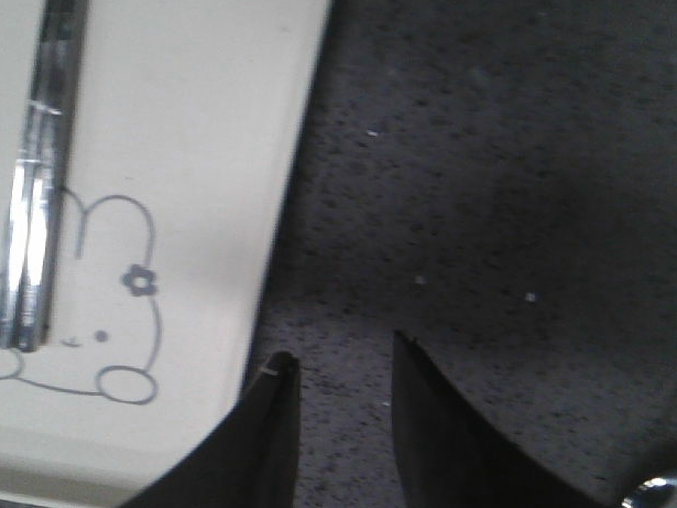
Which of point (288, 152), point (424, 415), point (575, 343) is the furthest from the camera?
point (575, 343)

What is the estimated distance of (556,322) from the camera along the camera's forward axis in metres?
0.19

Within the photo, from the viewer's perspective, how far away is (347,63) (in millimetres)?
171

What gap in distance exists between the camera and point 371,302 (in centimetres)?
18.8

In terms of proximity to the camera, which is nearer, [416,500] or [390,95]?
[416,500]

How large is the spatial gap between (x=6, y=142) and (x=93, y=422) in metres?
0.10

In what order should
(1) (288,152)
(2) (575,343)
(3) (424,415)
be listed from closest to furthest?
1. (3) (424,415)
2. (1) (288,152)
3. (2) (575,343)

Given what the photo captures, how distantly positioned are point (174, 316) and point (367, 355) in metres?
0.07

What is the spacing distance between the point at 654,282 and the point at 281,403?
0.15 metres

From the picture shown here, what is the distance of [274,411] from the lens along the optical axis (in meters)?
0.09

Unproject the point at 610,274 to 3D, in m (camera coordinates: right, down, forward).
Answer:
(0.093, 0.007, 0.188)

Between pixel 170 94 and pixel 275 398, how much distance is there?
115 mm

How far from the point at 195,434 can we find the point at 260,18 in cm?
14.1

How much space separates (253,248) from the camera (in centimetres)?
17.8

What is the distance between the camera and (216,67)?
0.17m

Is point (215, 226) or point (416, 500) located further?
point (215, 226)

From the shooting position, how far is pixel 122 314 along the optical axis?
0.18 metres

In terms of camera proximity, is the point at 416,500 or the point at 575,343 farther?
the point at 575,343

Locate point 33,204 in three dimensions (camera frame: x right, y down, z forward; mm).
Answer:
(-98, -16, 175)

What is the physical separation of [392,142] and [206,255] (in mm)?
72

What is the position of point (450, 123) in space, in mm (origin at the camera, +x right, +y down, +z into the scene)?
(36, -42, 176)

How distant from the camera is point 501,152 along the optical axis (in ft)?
0.58

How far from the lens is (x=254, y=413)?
0.288 ft
